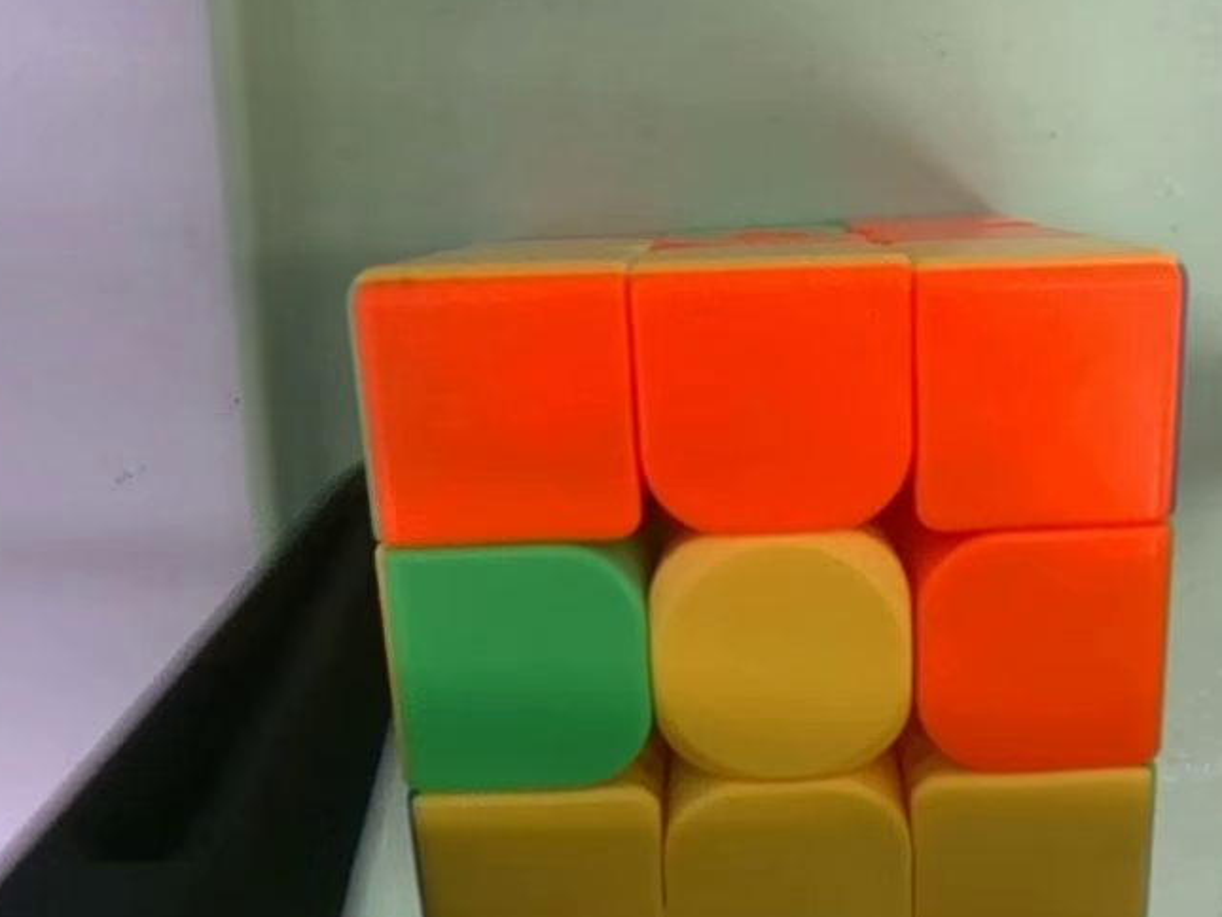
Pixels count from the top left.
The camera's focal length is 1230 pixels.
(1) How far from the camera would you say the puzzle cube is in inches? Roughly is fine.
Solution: 3
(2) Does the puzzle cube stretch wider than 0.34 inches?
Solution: Yes.
